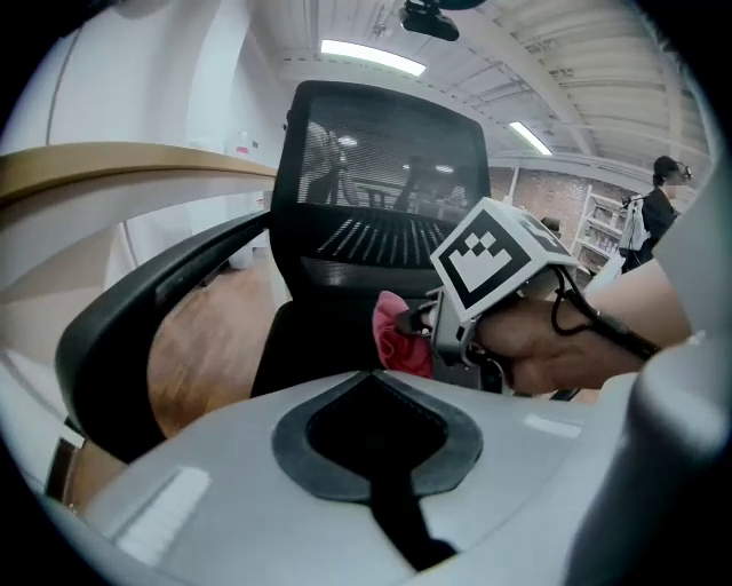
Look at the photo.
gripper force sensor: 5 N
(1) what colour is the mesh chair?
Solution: the mesh chair is black.
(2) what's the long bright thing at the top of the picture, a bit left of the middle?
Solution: a ceiling light
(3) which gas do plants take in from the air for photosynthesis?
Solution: plants take in carbon dioxide for photosynthesis.
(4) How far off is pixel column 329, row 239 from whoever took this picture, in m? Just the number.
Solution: 0.32
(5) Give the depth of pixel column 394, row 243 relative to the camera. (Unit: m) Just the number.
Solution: 0.36
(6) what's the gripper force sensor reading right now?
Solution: the gripper force sensor reads 5 N.
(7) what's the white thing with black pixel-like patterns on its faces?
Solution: it's a cube with printed tracking markers on it.
